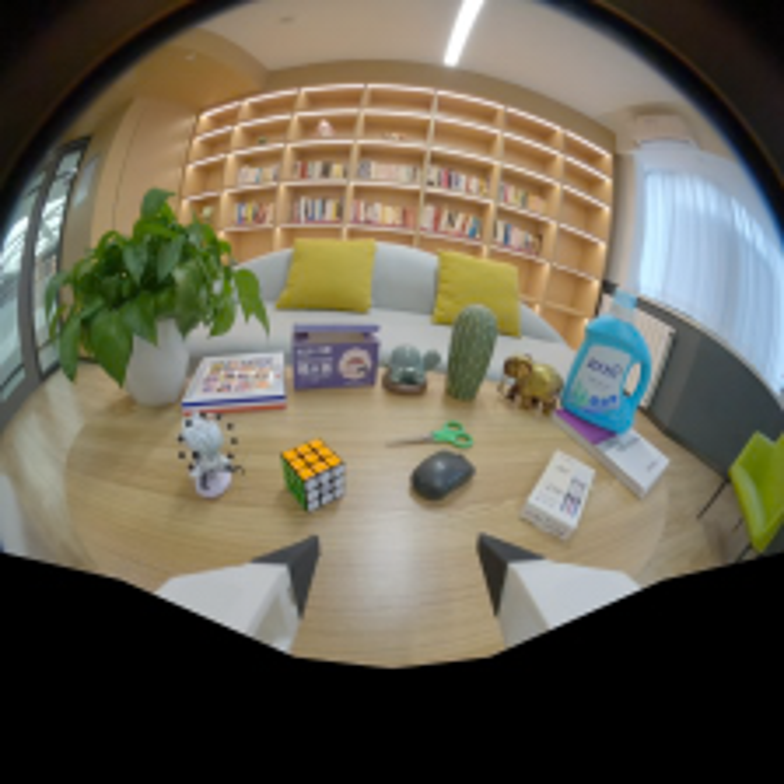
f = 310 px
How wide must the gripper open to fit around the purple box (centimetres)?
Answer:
Close to 15.3 cm.
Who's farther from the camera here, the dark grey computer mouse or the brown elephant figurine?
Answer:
The brown elephant figurine, I'd say.
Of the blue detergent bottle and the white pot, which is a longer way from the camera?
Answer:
The blue detergent bottle is the farther one.
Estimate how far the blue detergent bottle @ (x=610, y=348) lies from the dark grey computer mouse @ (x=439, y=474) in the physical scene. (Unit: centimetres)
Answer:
It comes to 40.7 cm.
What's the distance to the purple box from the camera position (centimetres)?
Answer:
53.3 cm from the camera.
